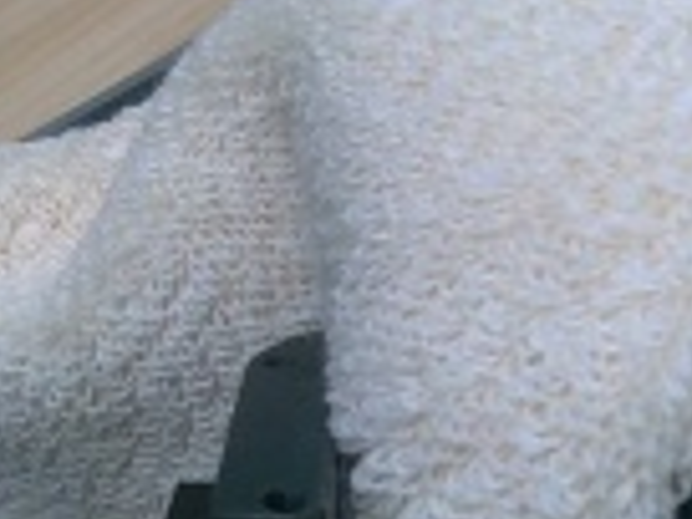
Operator: What's the length of the vector from point (216, 262) to point (256, 480)?
a) 5.6 centimetres
b) 2.7 centimetres
Robot: b) 2.7 centimetres
Operator: I'd like the distance from the camera to point (485, 506).
a) 2.3 centimetres
b) 4.1 centimetres
c) 7.6 centimetres
Robot: c) 7.6 centimetres
Operator: Along the viewing direction, how far away is point (216, 262)?
a) 5.3 centimetres
b) 10.0 centimetres
Robot: b) 10.0 centimetres
Operator: Quick check: how far is point (302, 404) from point (485, 506)?
a) 11.0 centimetres
b) 6.2 centimetres
c) 3.5 centimetres
d) 1.9 centimetres
Robot: d) 1.9 centimetres
